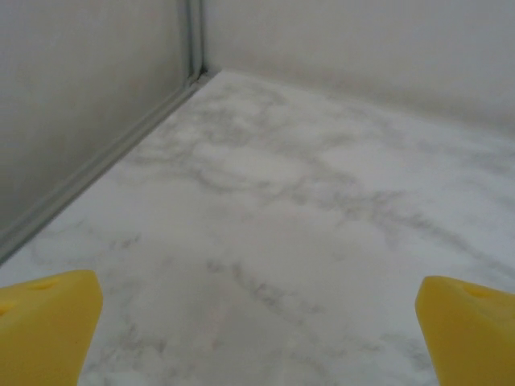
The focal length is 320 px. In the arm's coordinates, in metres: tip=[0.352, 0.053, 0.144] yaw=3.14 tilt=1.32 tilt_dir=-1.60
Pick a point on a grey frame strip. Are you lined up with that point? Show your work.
Grey frame strip: pixel (105, 157)
Going straight down, the gripper lands: below the picture
Error right in the picture ~ -0.163 m
Error up in the picture ~ 0.230 m
Picture right, in the arm's axes = (cos(yaw), sin(yaw)) = (cos(3.14), sin(3.14)) = (-1.000, 0.002)
Picture up, in the arm's axes = (-sin(yaw), cos(yaw)) = (-0.002, -1.000)
Move = error right * picture right + error up * picture up = -0.163 * (-1.000, 0.002) + 0.230 * (-0.002, -1.000) = (0.163, -0.230) m
Target = tip + move = (0.352, 0.053) + (0.163, -0.230) = (0.515, -0.177) m
Length of the move = sqrt(0.163**2 + (-0.230)**2) = 0.282 m
Lined up (within 0.02 m)? 0.282 >= 0.02, so no
